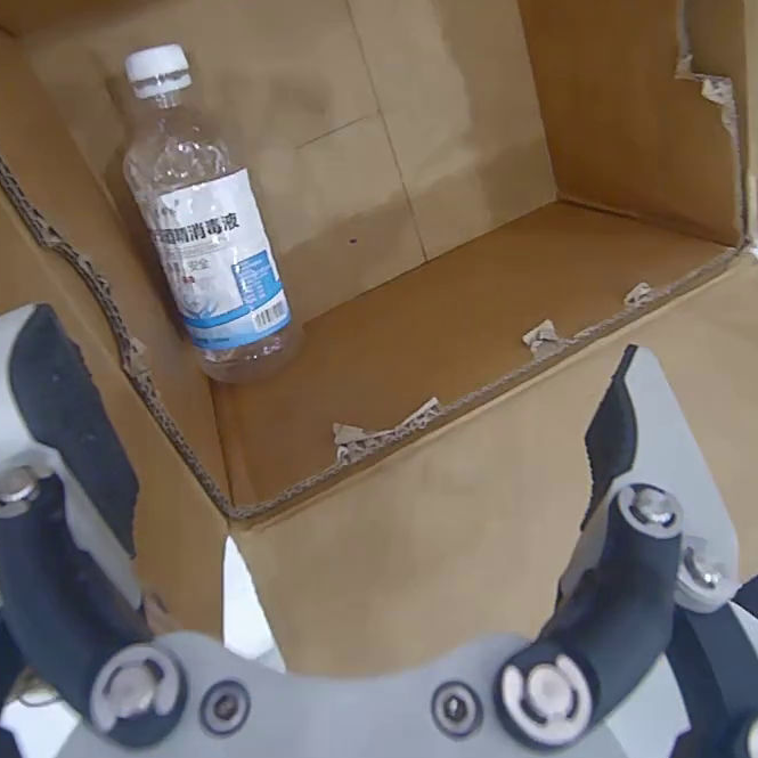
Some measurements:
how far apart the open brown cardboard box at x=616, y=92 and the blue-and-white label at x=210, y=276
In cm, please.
25.5

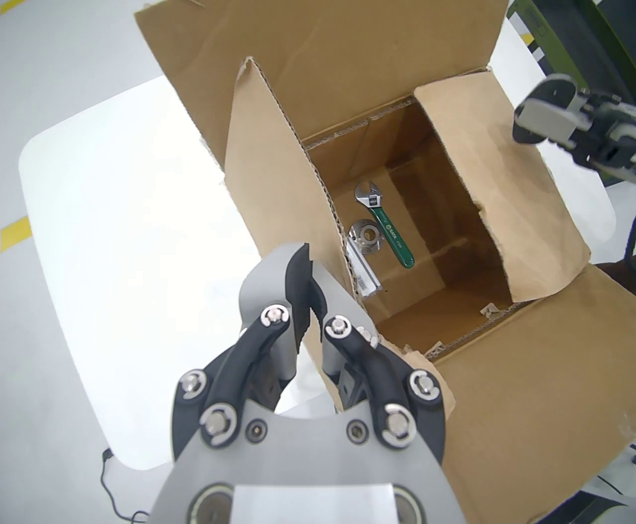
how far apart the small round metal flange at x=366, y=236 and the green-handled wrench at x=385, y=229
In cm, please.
3.1

